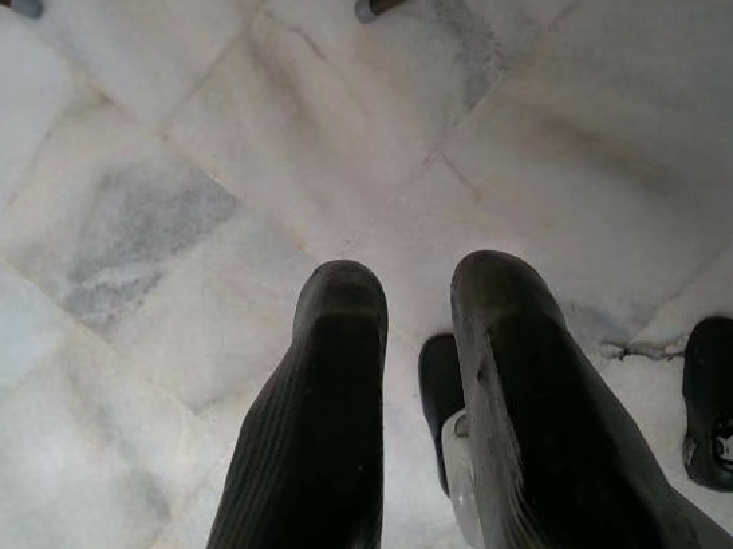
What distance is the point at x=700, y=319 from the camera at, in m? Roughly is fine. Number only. 0.63
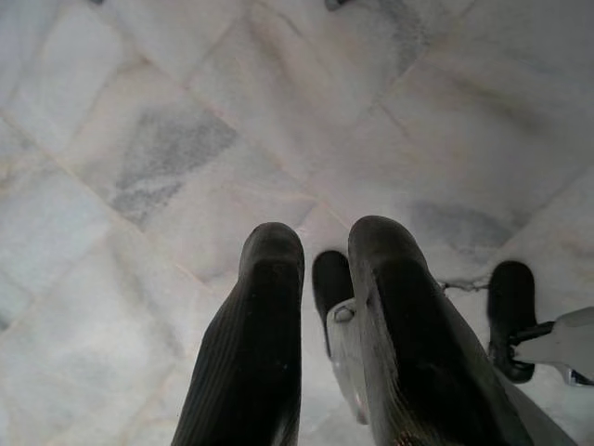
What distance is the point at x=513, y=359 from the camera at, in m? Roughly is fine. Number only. 0.55
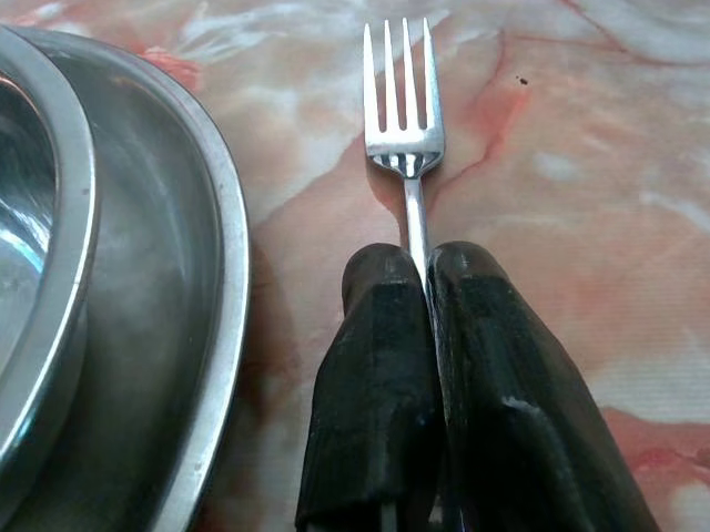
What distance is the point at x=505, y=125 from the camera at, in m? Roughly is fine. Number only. 0.14
